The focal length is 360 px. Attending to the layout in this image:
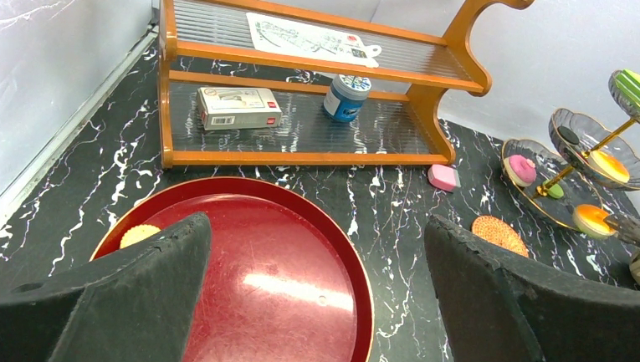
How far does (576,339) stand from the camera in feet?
0.208

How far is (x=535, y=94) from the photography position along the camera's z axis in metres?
0.757

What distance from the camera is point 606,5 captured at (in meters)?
0.619

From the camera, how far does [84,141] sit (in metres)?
0.454

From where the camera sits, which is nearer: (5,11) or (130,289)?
(130,289)

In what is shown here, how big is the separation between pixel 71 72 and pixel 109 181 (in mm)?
178

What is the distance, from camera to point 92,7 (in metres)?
0.492

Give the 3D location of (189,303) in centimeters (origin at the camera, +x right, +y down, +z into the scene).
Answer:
(-4.5, 4.2, 12.4)

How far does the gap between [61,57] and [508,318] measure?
559 millimetres

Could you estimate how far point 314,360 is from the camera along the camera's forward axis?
0.381 m

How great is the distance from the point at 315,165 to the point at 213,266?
229 millimetres

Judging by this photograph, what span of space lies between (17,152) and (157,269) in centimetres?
44.9

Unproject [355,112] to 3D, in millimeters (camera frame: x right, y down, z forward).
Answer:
(60, -118, 621)

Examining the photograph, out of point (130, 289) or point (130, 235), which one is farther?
point (130, 235)

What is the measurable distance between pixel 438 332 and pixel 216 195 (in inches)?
13.09

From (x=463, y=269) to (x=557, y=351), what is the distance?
0.141 ft

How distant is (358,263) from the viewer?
1.478ft

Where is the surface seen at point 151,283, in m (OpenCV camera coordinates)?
(-0.045, 0.027, 0.096)

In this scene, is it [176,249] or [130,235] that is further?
[130,235]

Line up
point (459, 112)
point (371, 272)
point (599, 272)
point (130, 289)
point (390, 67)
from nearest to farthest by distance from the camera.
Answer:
point (130, 289)
point (371, 272)
point (390, 67)
point (599, 272)
point (459, 112)

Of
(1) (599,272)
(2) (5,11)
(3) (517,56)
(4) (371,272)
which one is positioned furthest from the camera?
(3) (517,56)

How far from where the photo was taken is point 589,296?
0.216 ft

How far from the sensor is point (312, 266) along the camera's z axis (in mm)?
451
